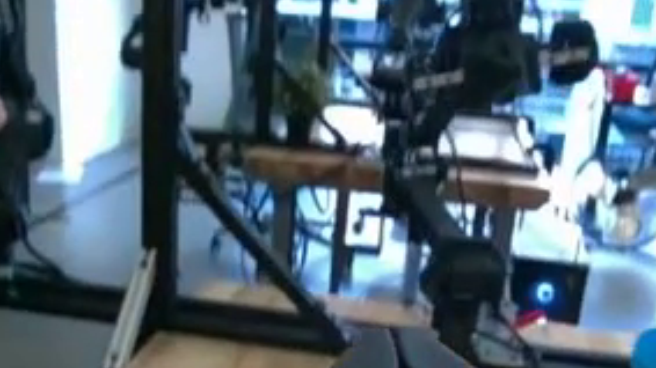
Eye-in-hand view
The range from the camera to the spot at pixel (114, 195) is 4.3 m.
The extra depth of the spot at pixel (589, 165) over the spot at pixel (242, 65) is 1.7 m.
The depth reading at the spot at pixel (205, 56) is 2.4 m.
